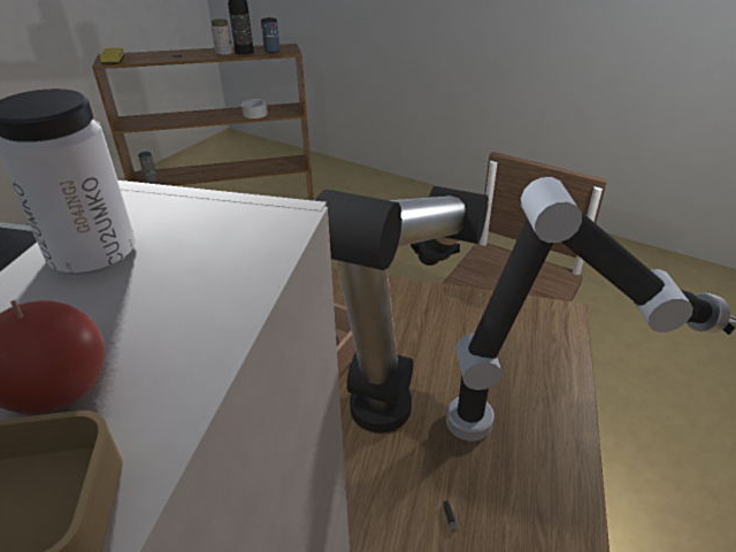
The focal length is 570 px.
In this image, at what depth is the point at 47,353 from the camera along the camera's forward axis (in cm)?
29.9

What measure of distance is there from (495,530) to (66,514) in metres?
0.855

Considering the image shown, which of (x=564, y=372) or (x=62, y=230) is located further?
(x=564, y=372)

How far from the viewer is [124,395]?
338mm

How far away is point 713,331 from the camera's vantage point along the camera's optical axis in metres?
0.965

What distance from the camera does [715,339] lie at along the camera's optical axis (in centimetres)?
246.3

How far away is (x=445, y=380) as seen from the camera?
49.52 inches

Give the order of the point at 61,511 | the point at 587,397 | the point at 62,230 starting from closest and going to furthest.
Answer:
the point at 61,511, the point at 62,230, the point at 587,397

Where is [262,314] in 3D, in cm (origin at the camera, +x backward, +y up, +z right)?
(-39.3, -2.6, -7.1)

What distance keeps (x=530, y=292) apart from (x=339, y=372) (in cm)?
100.0

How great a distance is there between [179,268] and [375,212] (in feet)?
1.226

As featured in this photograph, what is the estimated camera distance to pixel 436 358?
1312 mm

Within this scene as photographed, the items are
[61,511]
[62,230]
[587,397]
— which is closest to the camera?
[61,511]

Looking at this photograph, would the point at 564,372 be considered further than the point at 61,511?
Yes

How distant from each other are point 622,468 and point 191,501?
2001 millimetres

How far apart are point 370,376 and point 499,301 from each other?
28.8 cm

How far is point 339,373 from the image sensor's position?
1275mm

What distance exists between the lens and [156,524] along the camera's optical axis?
0.276m

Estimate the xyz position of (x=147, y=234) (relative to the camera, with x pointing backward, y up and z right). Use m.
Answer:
(-0.476, 0.034, -0.179)

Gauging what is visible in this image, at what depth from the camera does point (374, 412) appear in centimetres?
114.7

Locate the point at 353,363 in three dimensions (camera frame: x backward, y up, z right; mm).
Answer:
(-1108, -171, -27)

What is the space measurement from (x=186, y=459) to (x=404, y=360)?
82.2 centimetres
